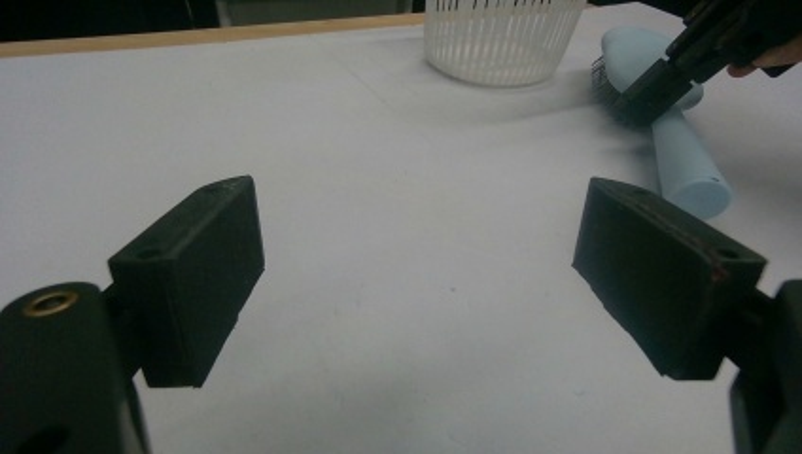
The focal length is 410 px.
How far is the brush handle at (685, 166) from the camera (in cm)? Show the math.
Actual span ~ 2.8 cm
Edge pixels: (661, 181), (706, 154)
Apparent span = sqrt((706 - 661)**2 + (181 - 154)**2) = 52 px
Depth = focal length * actual span / apparent span = 410 * 2.8 / 52 = 22.1 cm
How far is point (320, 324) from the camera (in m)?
0.161
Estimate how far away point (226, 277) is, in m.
0.087
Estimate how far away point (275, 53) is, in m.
0.358
